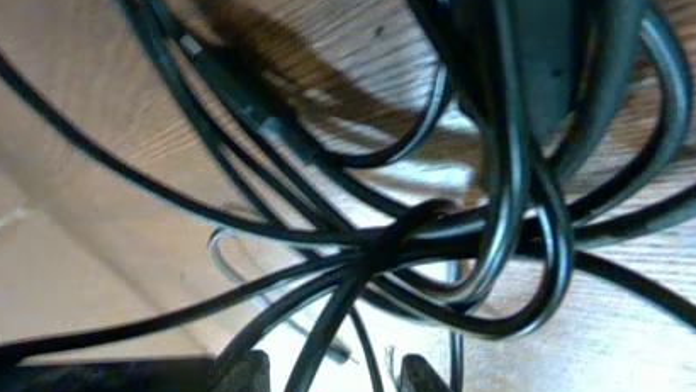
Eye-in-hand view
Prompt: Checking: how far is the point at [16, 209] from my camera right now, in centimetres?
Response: 76.1

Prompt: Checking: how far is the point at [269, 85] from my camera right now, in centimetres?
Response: 13.2

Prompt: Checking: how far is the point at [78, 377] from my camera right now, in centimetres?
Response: 9.3

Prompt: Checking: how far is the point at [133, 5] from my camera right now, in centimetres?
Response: 13.2

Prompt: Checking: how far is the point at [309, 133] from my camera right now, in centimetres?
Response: 13.1

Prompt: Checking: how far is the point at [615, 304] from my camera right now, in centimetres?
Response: 11.6

